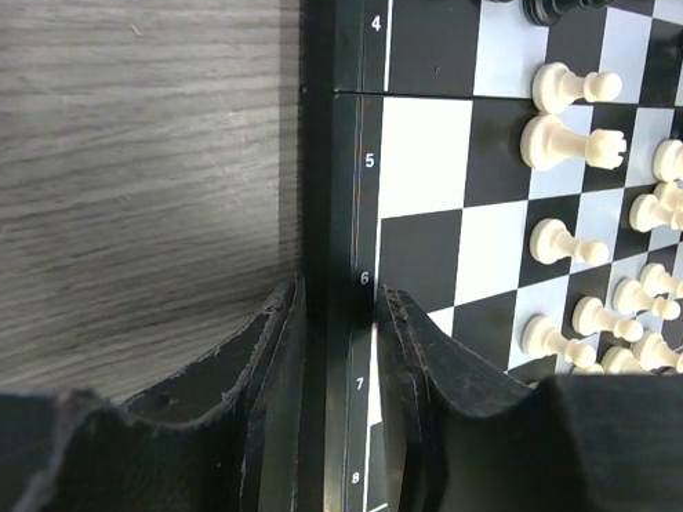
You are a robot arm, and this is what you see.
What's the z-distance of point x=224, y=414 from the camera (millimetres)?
The depth is 63 mm.

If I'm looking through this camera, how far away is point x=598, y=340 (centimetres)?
It's roughly 23.2 cm from the lens.

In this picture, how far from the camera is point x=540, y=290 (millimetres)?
It's about 194 mm away.

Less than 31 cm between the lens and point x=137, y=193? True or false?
True.

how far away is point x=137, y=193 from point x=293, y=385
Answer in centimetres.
~5.5 cm

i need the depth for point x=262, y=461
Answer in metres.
Approximately 0.076 m.

